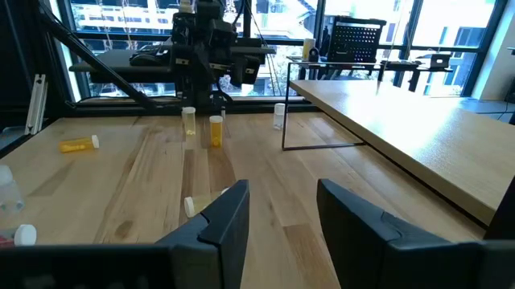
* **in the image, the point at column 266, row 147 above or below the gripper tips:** above
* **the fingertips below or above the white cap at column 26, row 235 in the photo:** above
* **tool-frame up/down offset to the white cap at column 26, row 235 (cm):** down 13.6
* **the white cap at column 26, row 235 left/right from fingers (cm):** left 27.0
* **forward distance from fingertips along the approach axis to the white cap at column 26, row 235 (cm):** 13.3
